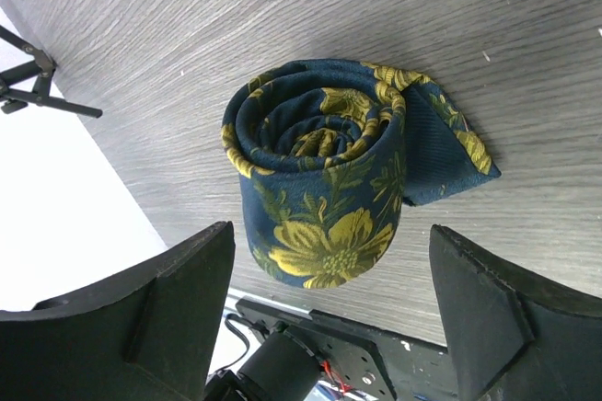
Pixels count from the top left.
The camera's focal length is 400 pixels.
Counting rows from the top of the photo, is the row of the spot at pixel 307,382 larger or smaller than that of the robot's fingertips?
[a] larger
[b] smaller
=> [a] larger
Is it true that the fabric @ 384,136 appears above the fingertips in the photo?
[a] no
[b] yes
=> [b] yes
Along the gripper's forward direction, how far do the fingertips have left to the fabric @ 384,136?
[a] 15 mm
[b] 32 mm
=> [a] 15 mm
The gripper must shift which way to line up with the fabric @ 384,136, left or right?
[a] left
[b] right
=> [b] right
